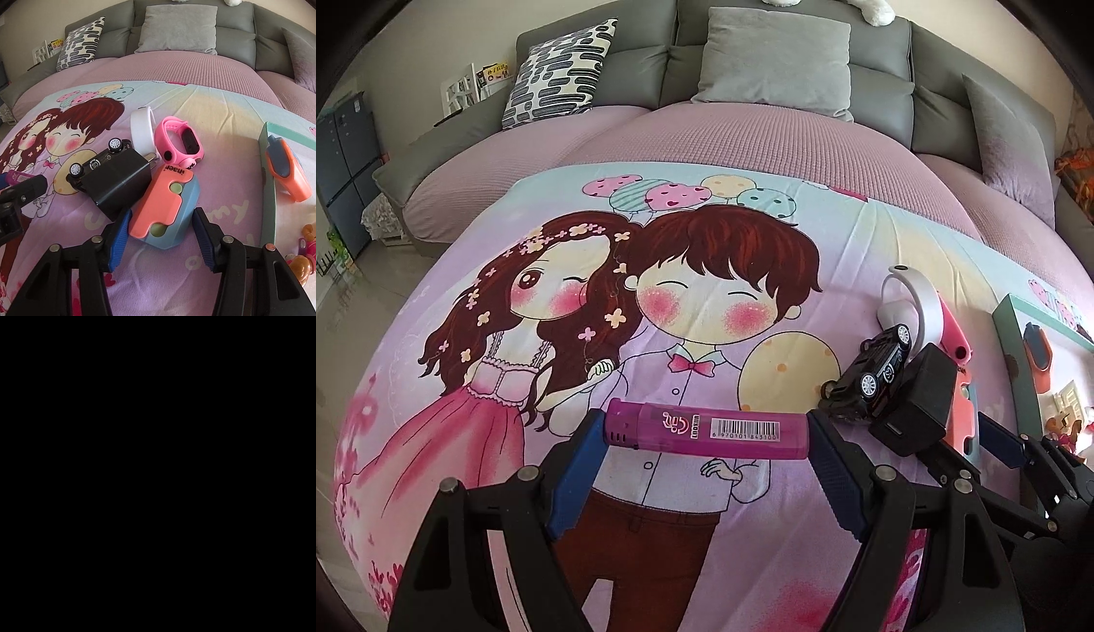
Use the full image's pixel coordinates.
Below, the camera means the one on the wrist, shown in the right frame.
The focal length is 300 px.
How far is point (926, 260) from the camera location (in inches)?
8.64

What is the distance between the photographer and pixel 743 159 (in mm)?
352

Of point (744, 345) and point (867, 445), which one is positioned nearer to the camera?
point (867, 445)

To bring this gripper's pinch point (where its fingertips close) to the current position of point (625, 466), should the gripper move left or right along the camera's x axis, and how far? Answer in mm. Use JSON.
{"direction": "left", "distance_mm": 38}

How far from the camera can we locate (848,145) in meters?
0.401

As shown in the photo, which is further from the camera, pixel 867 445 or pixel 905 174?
pixel 905 174

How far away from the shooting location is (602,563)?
103mm

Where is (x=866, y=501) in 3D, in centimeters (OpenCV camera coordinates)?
(4.3, 4.4, 6.2)

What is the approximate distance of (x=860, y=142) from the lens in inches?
16.76

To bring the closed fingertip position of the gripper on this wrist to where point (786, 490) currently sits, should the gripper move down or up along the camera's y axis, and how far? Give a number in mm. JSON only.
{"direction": "down", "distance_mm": 40}

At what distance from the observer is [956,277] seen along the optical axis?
20.7 centimetres

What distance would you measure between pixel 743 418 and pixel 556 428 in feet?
0.332

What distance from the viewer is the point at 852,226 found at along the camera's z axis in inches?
9.46

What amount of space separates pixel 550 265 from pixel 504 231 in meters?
0.103

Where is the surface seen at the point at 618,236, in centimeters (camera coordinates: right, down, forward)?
(-6.8, -7.8, 22.2)

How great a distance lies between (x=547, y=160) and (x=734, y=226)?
0.467 metres

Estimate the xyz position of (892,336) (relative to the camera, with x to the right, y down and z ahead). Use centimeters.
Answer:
(10.4, 0.1, 14.2)

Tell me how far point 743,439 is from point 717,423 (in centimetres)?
1.1

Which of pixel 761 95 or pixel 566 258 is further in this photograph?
pixel 761 95

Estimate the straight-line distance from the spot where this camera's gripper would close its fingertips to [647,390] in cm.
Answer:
4.1

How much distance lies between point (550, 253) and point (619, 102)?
84.6cm

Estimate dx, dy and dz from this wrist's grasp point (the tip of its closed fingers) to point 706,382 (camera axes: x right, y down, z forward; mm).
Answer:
(2, -9, 31)

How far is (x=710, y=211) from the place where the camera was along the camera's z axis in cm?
24.4

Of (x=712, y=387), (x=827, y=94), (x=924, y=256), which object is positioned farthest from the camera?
(x=827, y=94)

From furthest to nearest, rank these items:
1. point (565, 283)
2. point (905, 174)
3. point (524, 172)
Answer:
1. point (524, 172)
2. point (905, 174)
3. point (565, 283)

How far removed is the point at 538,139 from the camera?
1.707 feet

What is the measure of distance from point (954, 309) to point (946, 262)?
0.212 feet
